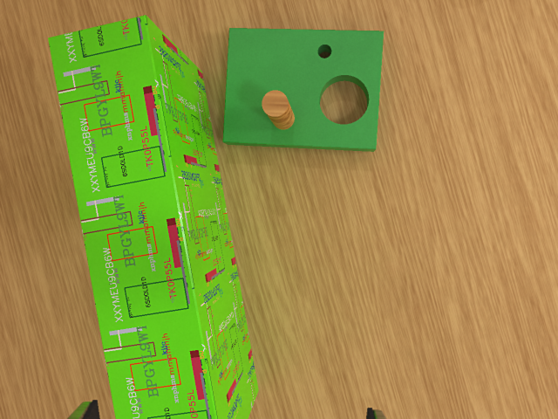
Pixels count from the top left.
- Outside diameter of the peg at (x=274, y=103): 14 mm
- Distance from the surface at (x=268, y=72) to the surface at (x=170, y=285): 147 mm
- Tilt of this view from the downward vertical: 6°
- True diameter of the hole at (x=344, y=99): 30 mm
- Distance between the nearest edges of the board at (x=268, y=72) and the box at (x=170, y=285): 8 mm
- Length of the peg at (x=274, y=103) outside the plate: 44 mm
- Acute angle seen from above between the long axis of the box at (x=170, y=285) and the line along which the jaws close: 78°
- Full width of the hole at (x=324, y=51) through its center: 8 mm
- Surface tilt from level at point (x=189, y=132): 90°
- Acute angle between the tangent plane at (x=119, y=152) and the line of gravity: 90°
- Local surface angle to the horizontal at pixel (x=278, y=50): 0°
